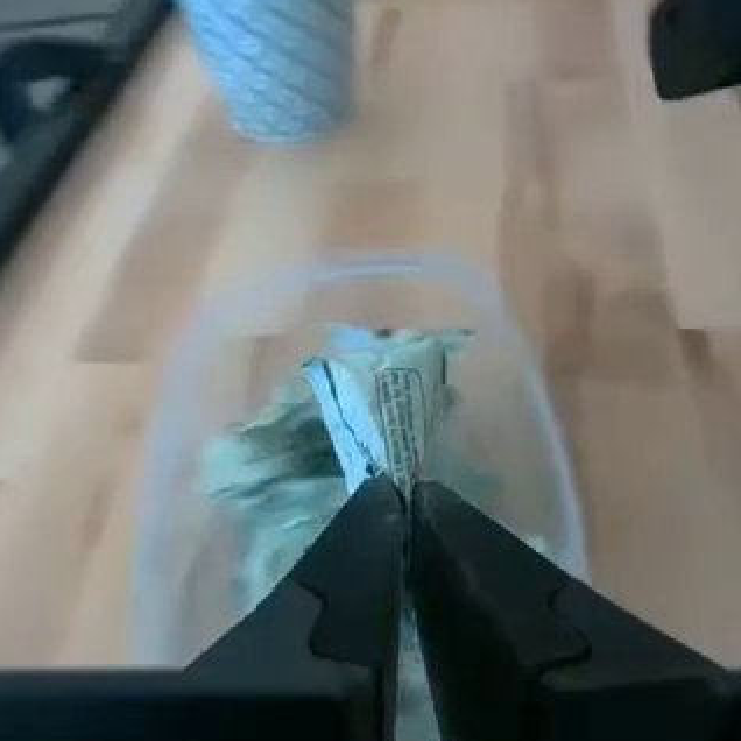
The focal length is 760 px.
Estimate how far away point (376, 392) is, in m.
0.118
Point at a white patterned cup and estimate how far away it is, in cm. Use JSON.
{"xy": [264, 40], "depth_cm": 32.2}
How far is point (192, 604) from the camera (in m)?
0.210
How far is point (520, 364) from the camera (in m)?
0.250
